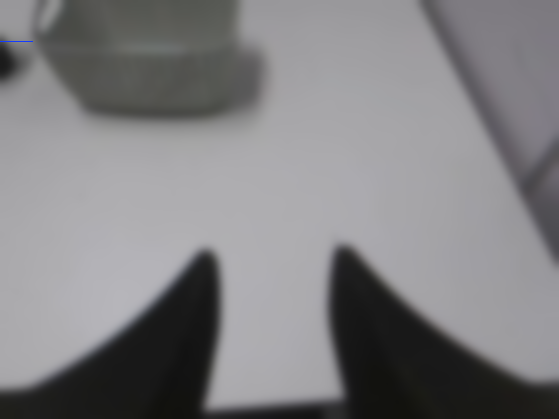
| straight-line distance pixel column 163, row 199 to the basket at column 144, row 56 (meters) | 0.14 |
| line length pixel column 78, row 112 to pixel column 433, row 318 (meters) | 0.42 |
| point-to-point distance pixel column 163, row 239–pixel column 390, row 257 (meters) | 0.20 |
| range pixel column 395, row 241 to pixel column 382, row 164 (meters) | 0.09 |
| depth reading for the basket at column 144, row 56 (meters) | 0.41 |
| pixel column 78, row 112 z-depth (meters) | 0.49 |
